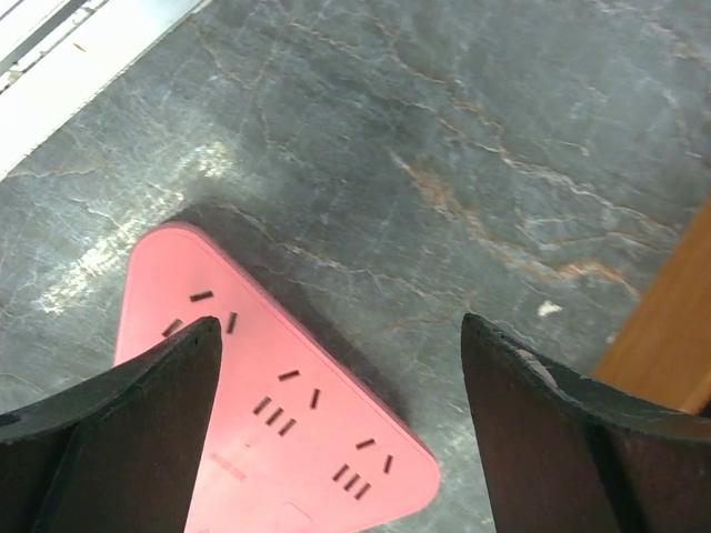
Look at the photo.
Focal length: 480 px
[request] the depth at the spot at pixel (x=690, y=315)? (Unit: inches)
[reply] 7.8 in
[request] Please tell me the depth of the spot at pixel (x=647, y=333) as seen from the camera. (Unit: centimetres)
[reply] 21.3 cm
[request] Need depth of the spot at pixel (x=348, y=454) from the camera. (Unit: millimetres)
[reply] 179 mm
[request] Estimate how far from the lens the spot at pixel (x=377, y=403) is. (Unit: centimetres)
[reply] 18.2 cm
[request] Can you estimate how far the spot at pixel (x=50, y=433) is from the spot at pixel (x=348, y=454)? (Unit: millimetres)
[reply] 129 mm
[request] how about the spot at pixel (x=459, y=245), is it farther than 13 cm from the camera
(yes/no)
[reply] yes
